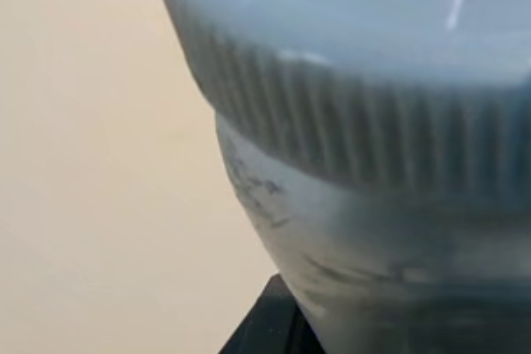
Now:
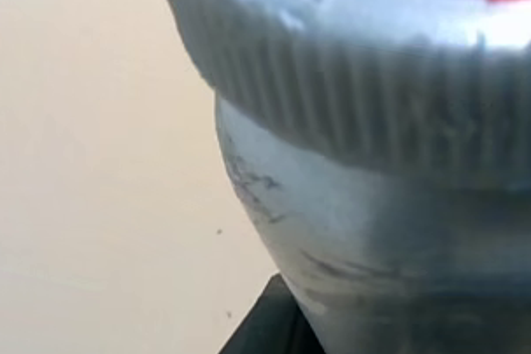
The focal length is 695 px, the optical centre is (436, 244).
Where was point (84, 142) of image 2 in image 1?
hidden
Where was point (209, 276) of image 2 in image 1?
hidden
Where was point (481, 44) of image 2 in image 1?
moved
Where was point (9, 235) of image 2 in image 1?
[196, 145]
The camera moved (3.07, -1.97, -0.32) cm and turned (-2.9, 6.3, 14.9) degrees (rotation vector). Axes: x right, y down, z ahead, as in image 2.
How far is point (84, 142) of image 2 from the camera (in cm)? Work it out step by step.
In image 1: hidden, so can't triangulate
Estimated depth ~ 30.4 cm
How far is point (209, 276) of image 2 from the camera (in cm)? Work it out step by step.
In image 1: hidden, so can't triangulate
Estimated depth ~ 25.1 cm
